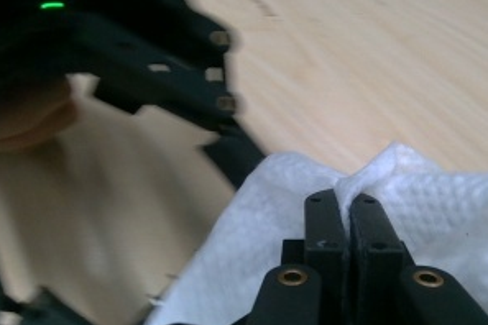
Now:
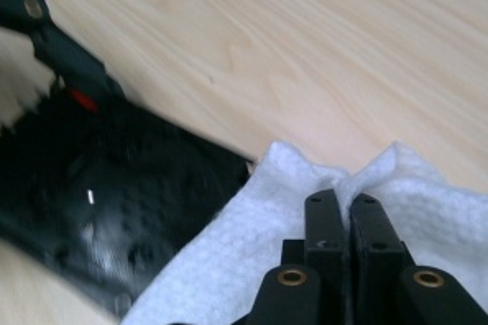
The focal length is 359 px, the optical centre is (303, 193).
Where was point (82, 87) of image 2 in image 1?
moved
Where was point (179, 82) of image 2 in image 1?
hidden
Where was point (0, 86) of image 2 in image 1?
[124, 153]
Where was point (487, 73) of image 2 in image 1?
out of view
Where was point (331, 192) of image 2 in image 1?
on the gripper
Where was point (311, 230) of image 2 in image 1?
on the gripper
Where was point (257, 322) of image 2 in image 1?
on the gripper
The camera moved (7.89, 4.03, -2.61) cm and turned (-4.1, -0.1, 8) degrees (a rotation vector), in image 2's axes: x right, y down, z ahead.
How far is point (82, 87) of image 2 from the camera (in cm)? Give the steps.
In image 1: it moved, so can't triangulate
Estimated depth ≈ 14.6 cm
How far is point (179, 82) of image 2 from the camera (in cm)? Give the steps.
In image 1: hidden, so can't triangulate
Estimated depth ≈ 19.5 cm
